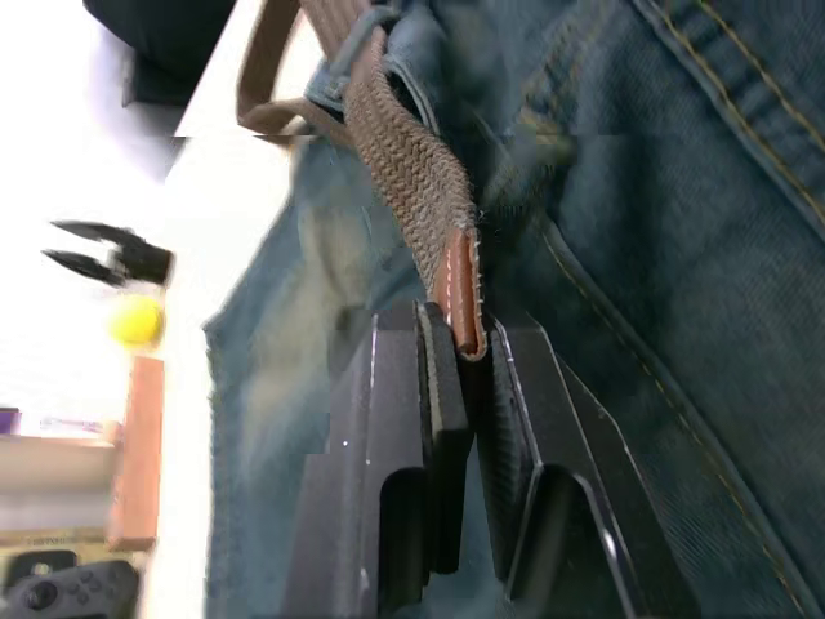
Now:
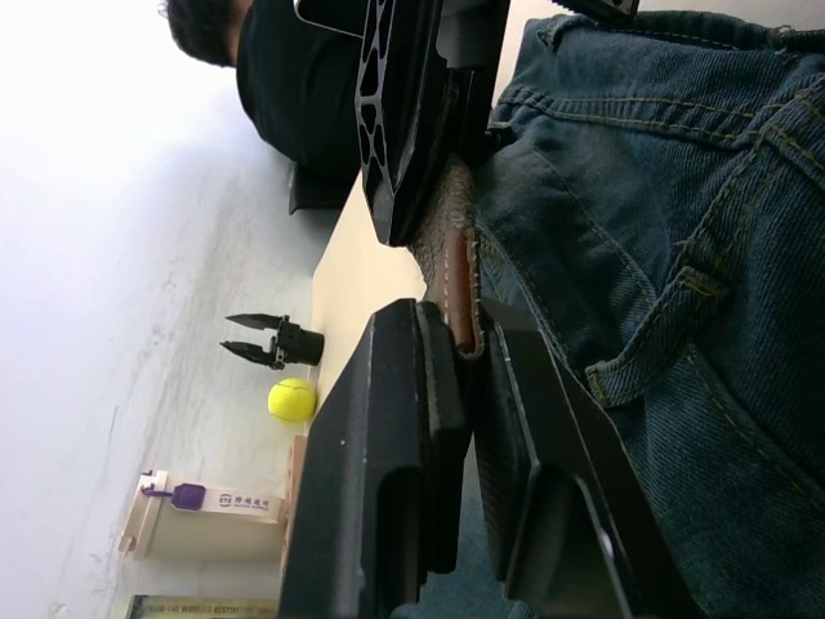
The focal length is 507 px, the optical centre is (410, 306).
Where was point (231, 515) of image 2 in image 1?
[53, 439]
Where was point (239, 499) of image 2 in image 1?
[63, 422]
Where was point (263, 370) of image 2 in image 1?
[97, 285]
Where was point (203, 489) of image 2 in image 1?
[17, 412]
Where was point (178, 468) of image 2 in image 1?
out of view
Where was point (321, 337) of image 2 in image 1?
[168, 253]
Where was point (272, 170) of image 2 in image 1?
[103, 54]
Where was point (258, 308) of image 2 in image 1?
[90, 215]
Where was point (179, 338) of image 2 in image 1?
out of view
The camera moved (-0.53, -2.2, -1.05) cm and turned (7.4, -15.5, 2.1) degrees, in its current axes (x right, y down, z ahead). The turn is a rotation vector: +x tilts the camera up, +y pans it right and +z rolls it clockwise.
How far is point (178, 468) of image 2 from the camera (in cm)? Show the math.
Same point in image 1: out of view, so can't triangulate
Depth by eye ≈ 62.5 cm
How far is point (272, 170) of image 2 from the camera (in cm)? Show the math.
Same point in image 1: (103, 54)
Lens distortion: small
With the camera's turn undone = (103, 54) rotated by (-7.4, 15.5, -2.1) degrees = (271, 161)
Parallax in y = 161 - 170 = -9 px, too small to triangulate
Depth by eye ≈ 107.8 cm
